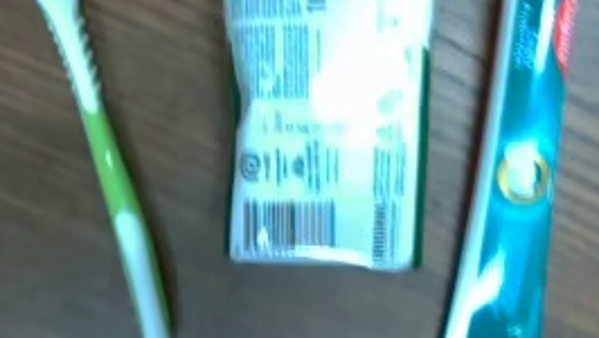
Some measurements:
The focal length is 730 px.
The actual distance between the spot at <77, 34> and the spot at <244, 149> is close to 61 millimeters.
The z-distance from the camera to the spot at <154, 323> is 223 millimeters.
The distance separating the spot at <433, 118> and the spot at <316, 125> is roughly 47 millimeters.
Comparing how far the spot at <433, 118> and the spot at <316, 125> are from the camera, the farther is the spot at <433, 118>.
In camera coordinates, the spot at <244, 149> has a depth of 197 millimeters.
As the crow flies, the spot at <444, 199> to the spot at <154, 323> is 97 millimeters.
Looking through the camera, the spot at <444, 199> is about 228 millimeters away.
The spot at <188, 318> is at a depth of 233 millimeters.
